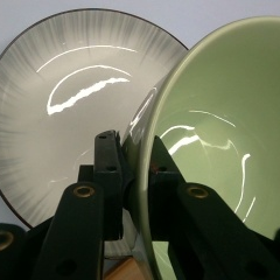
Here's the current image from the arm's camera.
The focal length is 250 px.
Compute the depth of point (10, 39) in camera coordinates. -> 19.3 centimetres
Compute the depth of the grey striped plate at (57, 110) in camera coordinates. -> 18.8 centimetres
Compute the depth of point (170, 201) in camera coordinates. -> 7.6 centimetres
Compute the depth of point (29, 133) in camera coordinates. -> 17.4 centimetres
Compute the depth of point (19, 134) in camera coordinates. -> 16.9 centimetres
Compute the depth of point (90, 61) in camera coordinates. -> 20.6 centimetres
